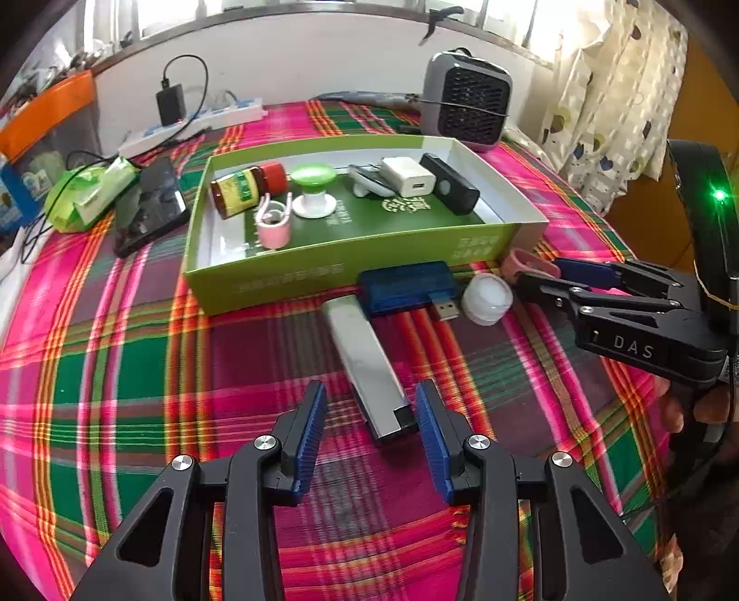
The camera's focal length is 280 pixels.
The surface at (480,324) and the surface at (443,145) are 20.2 centimeters apart.
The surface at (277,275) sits 13.3 centimeters from the camera.
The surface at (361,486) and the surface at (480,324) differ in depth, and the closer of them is the surface at (361,486).
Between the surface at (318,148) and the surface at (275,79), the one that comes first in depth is the surface at (318,148).
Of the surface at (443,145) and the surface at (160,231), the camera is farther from the surface at (443,145).
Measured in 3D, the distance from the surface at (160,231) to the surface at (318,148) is 15.0 centimeters.
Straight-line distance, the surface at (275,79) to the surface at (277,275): 49.1 centimeters.
